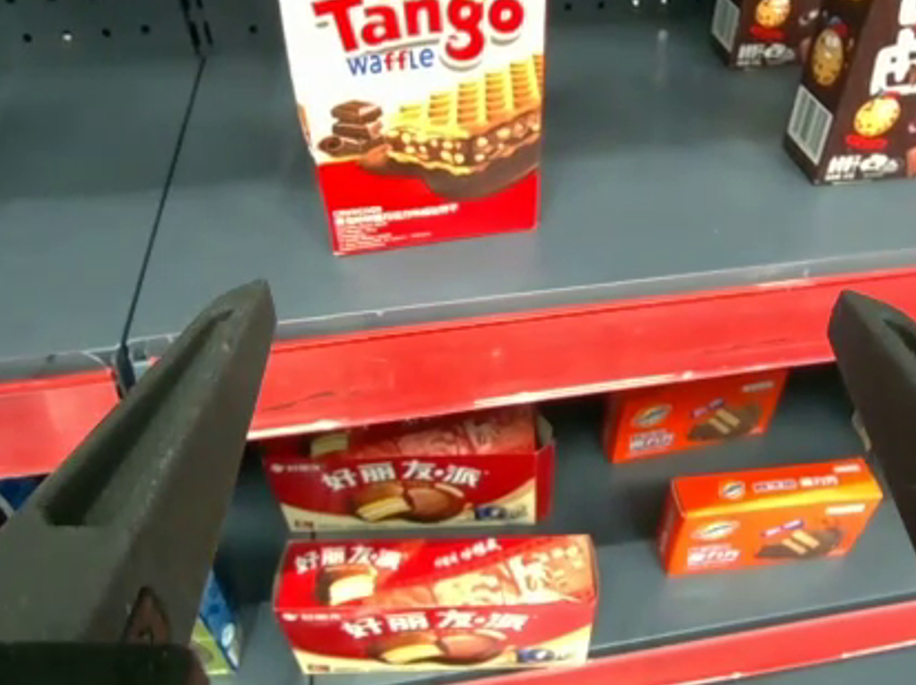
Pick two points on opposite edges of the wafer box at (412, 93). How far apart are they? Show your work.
Real size ~ 9.8 cm
Edges: (293, 93), (544, 93)
Apparent size = 544 - 293 = 251 px
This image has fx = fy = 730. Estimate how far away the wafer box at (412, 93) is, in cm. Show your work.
Distance = focal length * real size / apparent size = 730 * 9.8 / 251 = 28.5 cm
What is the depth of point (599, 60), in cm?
46.6
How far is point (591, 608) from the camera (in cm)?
50.9
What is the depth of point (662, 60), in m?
0.47
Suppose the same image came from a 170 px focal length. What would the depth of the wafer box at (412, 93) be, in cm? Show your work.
Distance = focal length * real size / apparent size = 170 * 9.8 / 251 = 6.6 cm
